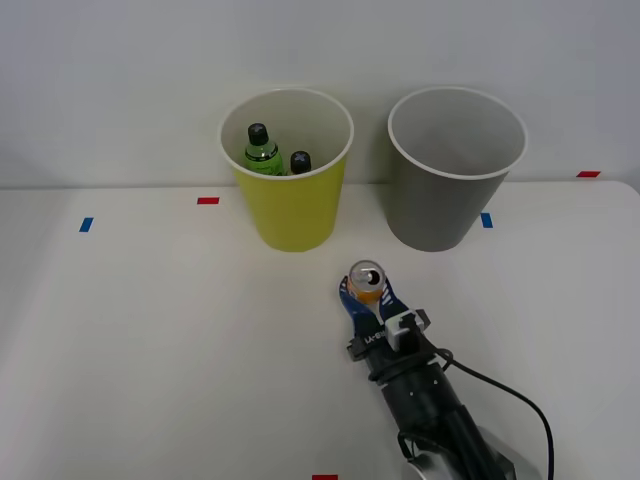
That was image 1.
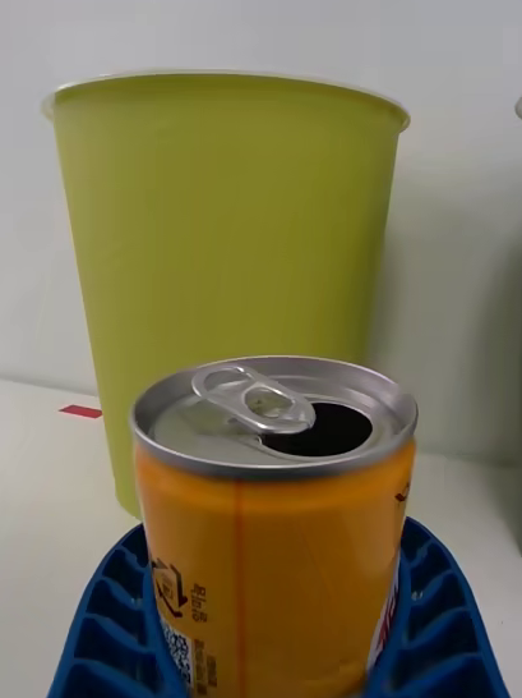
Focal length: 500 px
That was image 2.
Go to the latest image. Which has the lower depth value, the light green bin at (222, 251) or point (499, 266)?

light green bin at (222, 251)

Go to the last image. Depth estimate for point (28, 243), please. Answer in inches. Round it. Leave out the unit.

20

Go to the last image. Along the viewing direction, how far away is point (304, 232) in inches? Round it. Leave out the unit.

9

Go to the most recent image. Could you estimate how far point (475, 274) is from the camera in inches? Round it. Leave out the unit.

14

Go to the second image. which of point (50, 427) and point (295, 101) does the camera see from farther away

point (50, 427)

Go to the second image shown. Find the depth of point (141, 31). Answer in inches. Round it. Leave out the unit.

16

